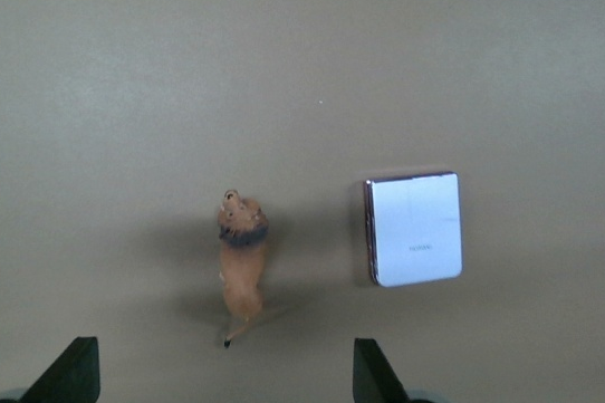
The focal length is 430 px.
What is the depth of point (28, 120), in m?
0.317
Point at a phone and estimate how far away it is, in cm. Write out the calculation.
Position in the image: (413, 227)
Endpoints: (409, 177), (418, 282)
Size in the image = √((418 − 409)² + (282 − 177)²) = 105 px
True size ≈ 8.5 cm
Distance from the camera = focal length × true size ÷ size in the image = 430 × 8.5 ÷ 105 = 34.8 cm
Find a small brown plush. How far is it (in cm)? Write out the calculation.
Position in the image: (242, 219)
Endpoints: (221, 268), (263, 267)
Size in the image = √((263 − 221)² + (268 − 267)²) = 42 px
True size ≈ 3.1 cm
Distance from the camera = focal length × true size ÷ size in the image = 430 × 3.1 ÷ 42 = 31.7 cm
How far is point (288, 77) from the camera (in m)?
0.337
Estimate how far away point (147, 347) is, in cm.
34.1
